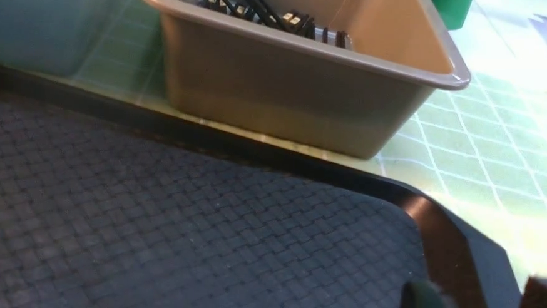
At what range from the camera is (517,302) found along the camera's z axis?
11.91 inches

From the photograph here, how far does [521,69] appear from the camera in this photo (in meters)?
0.72

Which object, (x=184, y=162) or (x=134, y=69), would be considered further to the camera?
(x=134, y=69)

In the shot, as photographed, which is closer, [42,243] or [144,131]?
[42,243]

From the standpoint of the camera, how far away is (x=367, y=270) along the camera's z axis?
1.109 feet

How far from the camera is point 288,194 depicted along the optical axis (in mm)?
377

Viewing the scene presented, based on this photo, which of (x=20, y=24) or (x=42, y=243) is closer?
(x=42, y=243)

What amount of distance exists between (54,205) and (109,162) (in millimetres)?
51

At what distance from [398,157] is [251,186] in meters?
0.15

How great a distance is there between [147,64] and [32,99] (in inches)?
4.38

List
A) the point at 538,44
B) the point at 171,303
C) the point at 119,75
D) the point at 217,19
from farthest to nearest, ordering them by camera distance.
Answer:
the point at 538,44, the point at 119,75, the point at 217,19, the point at 171,303

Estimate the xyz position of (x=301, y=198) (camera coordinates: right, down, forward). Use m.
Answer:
(0.019, 0.030, 0.377)

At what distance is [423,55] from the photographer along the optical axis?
452 millimetres

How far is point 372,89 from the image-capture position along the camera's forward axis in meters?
0.38

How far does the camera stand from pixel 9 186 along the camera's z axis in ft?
1.03

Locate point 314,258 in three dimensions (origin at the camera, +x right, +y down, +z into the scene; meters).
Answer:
(0.024, 0.062, 0.334)

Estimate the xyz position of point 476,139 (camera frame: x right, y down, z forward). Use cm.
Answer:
(18.7, -1.3, 52.6)

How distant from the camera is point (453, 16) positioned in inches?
26.90

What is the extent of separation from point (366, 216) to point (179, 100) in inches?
6.25

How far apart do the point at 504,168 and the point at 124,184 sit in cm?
32.8

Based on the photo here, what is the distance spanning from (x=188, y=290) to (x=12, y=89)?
19.6cm

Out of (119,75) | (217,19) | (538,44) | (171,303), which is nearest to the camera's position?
(171,303)

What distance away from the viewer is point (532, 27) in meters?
0.90
